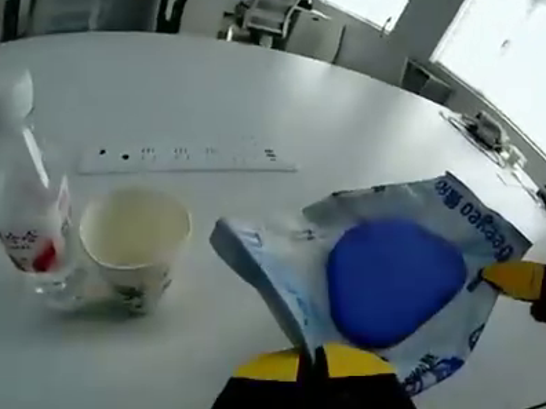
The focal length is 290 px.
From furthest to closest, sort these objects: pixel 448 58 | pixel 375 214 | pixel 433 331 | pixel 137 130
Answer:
pixel 448 58, pixel 137 130, pixel 375 214, pixel 433 331

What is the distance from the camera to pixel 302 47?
9.636 feet

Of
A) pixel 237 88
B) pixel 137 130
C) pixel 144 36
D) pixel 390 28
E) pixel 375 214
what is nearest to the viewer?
pixel 375 214

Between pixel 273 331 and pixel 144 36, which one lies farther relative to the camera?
pixel 144 36

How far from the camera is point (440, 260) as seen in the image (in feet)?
0.55

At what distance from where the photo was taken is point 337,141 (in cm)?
51.1

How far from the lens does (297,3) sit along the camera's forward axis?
8.496ft

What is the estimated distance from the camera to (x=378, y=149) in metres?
0.55

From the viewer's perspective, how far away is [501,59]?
1581 millimetres

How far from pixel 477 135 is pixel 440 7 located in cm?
180.1

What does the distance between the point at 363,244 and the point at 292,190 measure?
0.21m

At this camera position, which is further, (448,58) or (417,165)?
(448,58)

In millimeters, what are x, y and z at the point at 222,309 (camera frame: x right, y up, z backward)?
(-44, -86, -231)

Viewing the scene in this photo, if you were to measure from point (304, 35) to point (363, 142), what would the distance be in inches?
113.10

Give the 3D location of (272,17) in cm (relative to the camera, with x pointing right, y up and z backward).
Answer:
(-7.4, 198.9, -264.9)

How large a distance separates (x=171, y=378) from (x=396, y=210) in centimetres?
20.2

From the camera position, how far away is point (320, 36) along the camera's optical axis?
2.88m

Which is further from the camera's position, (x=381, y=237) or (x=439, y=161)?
(x=439, y=161)

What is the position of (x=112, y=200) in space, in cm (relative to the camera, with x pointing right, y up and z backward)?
(-10.9, 0.4, -17.7)

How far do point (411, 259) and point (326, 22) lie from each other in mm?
3348

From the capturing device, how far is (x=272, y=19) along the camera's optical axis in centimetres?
267.3

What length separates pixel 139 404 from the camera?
154 millimetres

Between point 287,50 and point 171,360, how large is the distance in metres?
3.29
